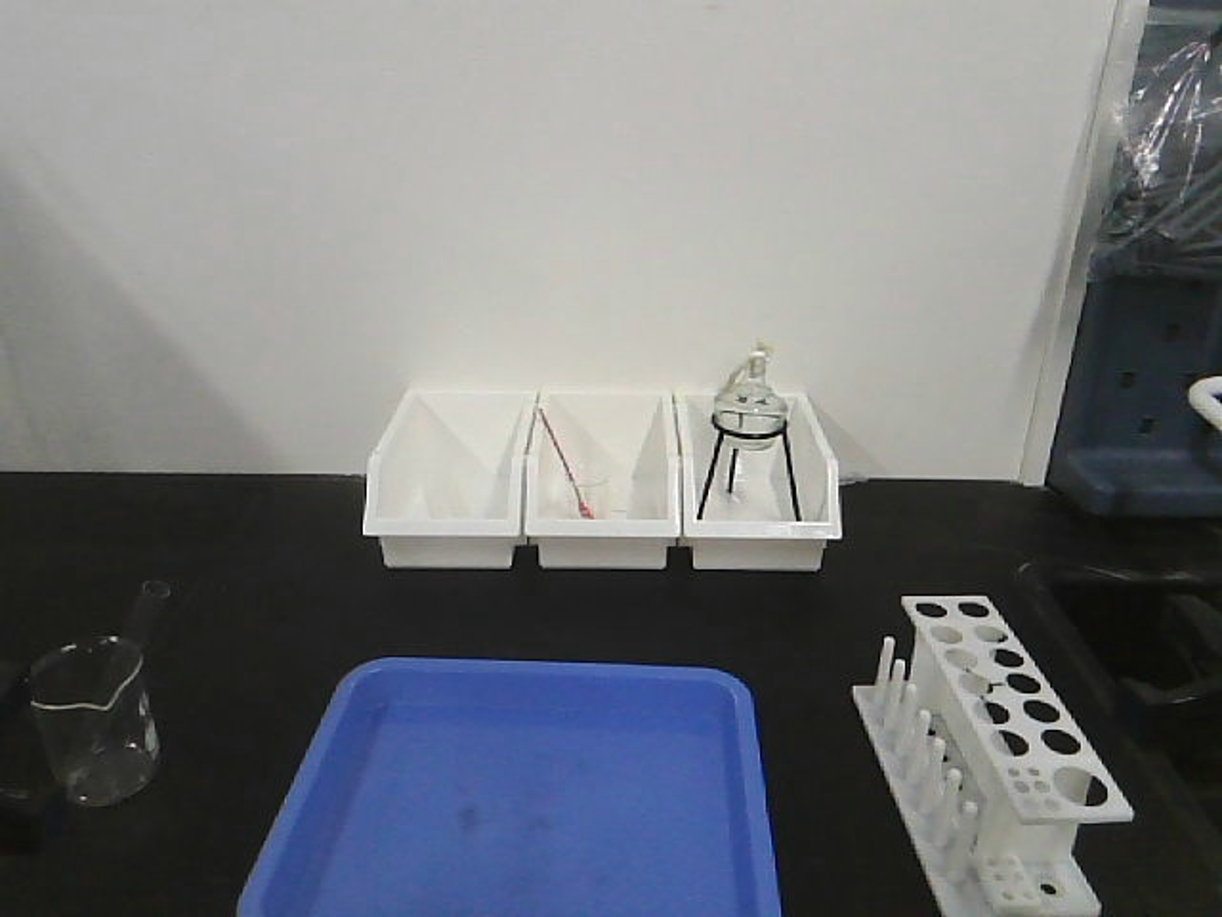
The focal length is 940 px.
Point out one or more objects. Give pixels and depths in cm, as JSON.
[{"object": "plastic bag of pegs", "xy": [1163, 220], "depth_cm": 92.0}, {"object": "red glass thermometer", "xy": [581, 503], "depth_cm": 104.1}, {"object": "blue plastic tray", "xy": [421, 761], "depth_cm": 72.6}, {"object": "glass flask on tripod", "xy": [751, 413], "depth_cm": 100.5}]
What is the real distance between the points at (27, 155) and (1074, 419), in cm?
118.7
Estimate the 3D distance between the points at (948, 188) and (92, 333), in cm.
97.7
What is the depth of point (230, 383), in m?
1.116
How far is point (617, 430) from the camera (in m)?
1.113
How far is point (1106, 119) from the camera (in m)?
0.943
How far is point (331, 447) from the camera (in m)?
1.139
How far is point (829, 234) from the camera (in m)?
1.027
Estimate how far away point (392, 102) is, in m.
0.982
